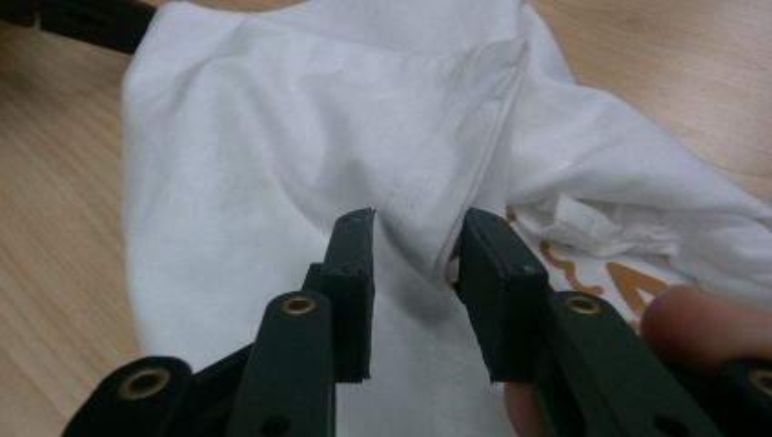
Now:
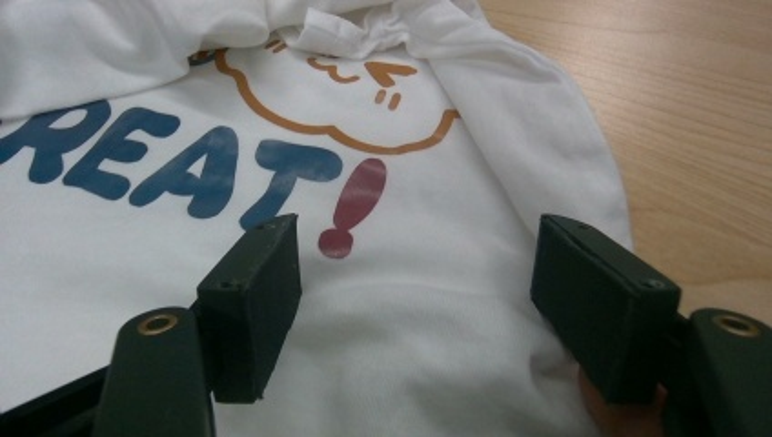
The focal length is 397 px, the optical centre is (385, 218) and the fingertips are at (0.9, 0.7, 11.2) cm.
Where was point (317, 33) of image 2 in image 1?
[568, 230]
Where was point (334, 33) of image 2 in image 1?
[585, 231]
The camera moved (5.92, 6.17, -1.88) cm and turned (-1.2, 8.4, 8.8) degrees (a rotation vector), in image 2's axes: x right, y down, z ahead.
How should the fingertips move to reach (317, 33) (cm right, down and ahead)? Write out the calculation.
Same point in image 1: (568, 230)
Lens distortion: small
Without the rotation = (568, 230) rotated by (1.2, -8.4, -8.8) degrees = (501, 199)
Parallax in x = 501 − 317 = 184 px
Pixels from centre = 501 − 385 = 116 px
Depth = (focal length × move right − pixels from centre × move ahead) / parallax = (397 × 5.92 − 116 × (-1.88)) / 184 = (2350.24 − (-218.08)) / 184 = 2568.32 / 184 = 14.0 cm
Right of the camera = (x − centre x) × depth / focal length = (317 − 385) × 14.0 / 397 = -2.4 cm
Down from the camera = (y − centre y) × depth / focal length = (33 − 218) × 14.0 / 397 = -6.5 cm
Offset = (right, down, depth) − fingertips = (-2.4, -6.5, 14.0) − (0.9, 0.7, 11.2) = (-3.3, -7.2, 2.8) cm
Would closing now pinch that exact spot? no
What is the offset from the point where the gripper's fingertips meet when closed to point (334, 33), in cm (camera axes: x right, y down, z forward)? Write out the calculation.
Same point in image 1: (585, 231)
Lens distortion: small
Without the rotation = (585, 231) rotated by (1.2, -8.4, -8.8) degrees = (516, 198)
Parallax in x = 516 − 334 = 182 px
Pixels from centre = 516 − 385 = 131 px
Depth = (focal length × move right − pixels from centre × move ahead) / parallax = (397 × 5.92 − 131 × (-1.88)) / 182 = (2350.24 − (-246.28)) / 182 = 2596.52 / 182 = 14.3 cm
Right of the camera = (x − centre x) × depth / focal length = (334 − 385) × 14.3 / 397 = -1.8 cm
Down from the camera = (y − centre y) × depth / focal length = (33 − 218) × 14.3 / 397 = -6.7 cm
Offset = (right, down, depth) − fingertips = (-1.8, -6.7, 14.3) − (0.9, 0.7, 11.2) = (-2.7, -7.4, 3.1) cm
Would closing now pinch that exact spot? no
